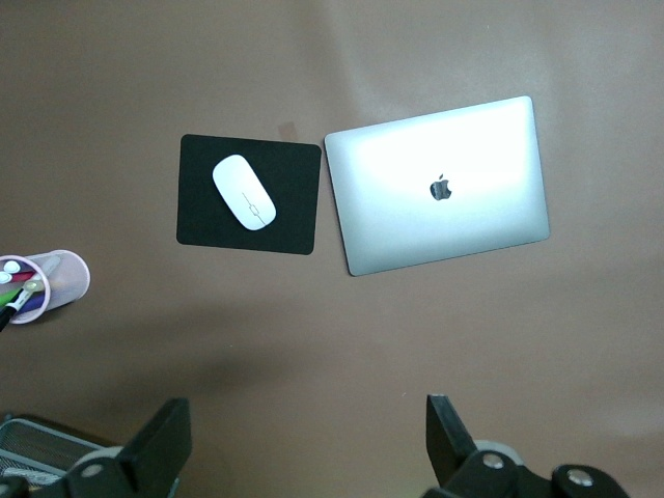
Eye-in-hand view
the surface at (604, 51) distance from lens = 56.9 centimeters
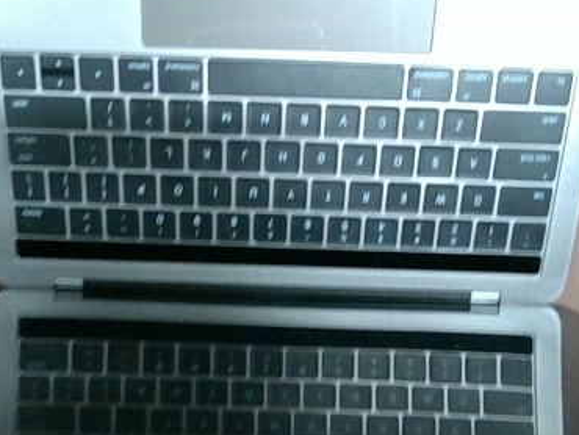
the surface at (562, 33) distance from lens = 29.0 centimeters
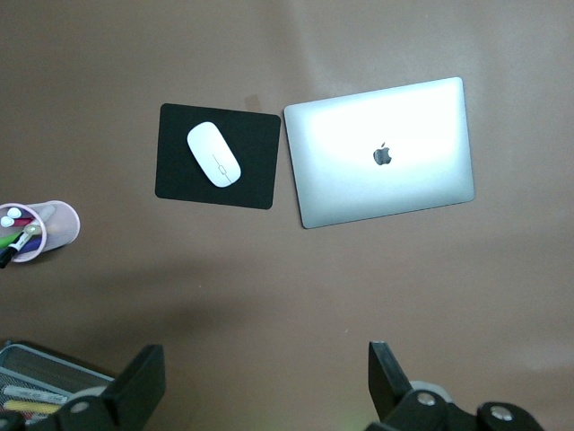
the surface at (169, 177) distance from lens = 60.5 centimeters
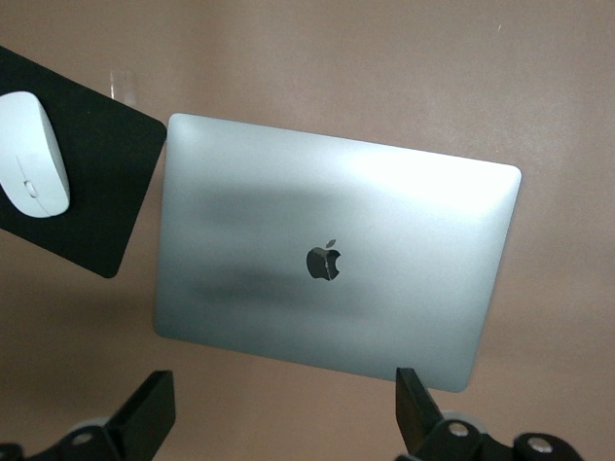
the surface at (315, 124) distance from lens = 32.7 centimeters
